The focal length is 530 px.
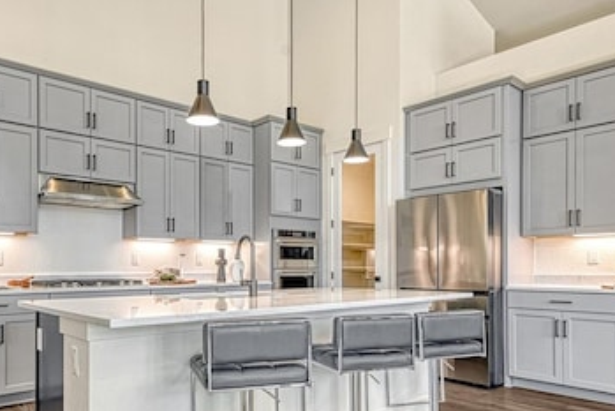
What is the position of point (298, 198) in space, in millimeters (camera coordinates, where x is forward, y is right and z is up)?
(6032, -127, 62)

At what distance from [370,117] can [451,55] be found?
49.8 inches

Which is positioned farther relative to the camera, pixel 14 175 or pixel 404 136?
pixel 404 136

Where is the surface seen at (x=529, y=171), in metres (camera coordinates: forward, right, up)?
(5.18, 1.97, 0.27)

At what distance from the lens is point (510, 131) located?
509cm

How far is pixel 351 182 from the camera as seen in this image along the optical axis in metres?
6.13

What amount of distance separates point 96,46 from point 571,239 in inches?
191

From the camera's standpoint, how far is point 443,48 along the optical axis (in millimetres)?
6249

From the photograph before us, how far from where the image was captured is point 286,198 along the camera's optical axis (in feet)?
19.4

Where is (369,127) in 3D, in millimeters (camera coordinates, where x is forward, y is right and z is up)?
(5855, 615, 796)

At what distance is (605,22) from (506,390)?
3.40 m

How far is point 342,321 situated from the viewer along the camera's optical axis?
2.50 meters

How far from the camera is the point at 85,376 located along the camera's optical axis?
1985mm

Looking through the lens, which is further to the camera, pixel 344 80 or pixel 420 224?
pixel 344 80

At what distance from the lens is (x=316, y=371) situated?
119 inches

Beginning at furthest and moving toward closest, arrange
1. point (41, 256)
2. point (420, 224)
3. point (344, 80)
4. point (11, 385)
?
1. point (344, 80)
2. point (420, 224)
3. point (41, 256)
4. point (11, 385)

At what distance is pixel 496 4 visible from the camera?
262 inches

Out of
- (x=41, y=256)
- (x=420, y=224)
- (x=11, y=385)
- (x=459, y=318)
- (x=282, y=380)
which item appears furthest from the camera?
(x=420, y=224)

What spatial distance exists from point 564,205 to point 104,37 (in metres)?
4.56

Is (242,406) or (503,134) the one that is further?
(503,134)

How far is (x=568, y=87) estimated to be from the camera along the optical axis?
503 cm

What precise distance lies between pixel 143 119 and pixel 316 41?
2481 mm

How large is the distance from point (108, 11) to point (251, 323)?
14.3 feet
